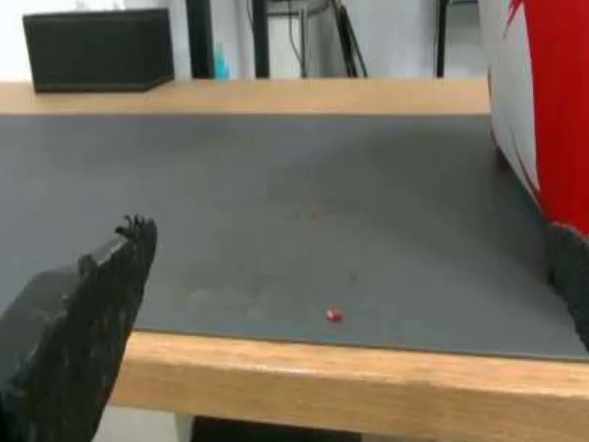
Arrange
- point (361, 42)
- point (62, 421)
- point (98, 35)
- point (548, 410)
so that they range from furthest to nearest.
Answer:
1. point (361, 42)
2. point (98, 35)
3. point (548, 410)
4. point (62, 421)

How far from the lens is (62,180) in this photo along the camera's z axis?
0.439 meters

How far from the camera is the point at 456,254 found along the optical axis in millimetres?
296

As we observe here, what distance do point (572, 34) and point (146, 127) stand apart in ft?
1.597

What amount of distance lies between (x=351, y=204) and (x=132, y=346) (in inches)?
7.23

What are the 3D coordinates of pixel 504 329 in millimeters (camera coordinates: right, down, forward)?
(107, 41, 234)

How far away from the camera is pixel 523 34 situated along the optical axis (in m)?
0.241

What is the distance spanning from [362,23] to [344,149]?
264.4cm

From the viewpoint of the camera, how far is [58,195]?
40.7 cm

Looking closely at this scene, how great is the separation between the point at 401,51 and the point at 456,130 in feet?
8.480

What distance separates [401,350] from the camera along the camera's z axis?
23.0 cm

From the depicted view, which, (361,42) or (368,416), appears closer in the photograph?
(368,416)

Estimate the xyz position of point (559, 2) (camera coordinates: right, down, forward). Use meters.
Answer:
(0.122, -0.075, 0.211)

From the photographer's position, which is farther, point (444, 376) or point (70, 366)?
point (444, 376)

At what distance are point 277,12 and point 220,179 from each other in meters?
1.577

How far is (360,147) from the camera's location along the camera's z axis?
1.577 feet

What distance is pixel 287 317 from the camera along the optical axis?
253 mm

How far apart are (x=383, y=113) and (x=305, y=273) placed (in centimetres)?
35.1

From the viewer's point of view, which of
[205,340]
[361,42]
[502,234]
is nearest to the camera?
[205,340]

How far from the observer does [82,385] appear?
0.092 meters

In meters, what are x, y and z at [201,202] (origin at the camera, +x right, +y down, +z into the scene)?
(-0.074, -0.011, 0.380)

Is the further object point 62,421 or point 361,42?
point 361,42

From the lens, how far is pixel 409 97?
0.667 metres
